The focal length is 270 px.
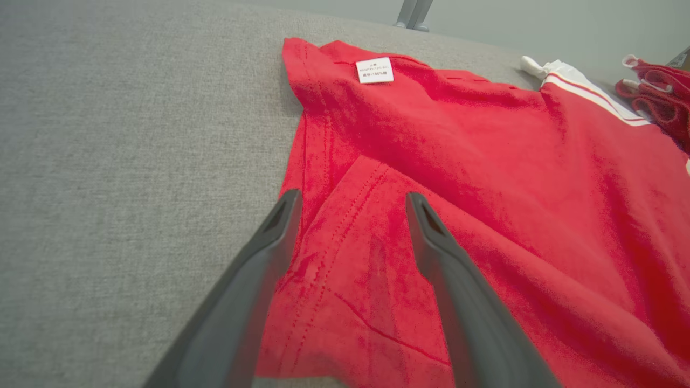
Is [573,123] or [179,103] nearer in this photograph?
[179,103]

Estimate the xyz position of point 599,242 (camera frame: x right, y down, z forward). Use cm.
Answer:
(17.0, 3.8, 16.9)

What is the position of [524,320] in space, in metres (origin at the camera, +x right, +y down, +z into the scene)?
(0.087, 0.065, 0.124)

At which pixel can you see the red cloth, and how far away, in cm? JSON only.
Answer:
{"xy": [372, 254], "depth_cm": 13.0}

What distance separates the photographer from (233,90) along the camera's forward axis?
0.559 ft

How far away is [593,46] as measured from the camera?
0.670 m

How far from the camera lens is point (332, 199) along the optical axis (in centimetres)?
13.9

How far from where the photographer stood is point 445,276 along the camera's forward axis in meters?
0.075

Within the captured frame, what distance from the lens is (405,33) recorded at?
28.1 centimetres

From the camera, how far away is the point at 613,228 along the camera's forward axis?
17.7cm

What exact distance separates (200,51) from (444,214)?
198mm

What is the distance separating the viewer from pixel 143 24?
0.191 metres

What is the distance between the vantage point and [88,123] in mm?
136

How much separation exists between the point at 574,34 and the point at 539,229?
0.790m

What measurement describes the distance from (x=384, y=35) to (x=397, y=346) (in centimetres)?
27.3

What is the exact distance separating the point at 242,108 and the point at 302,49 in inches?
2.51

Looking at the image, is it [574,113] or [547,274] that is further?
[574,113]
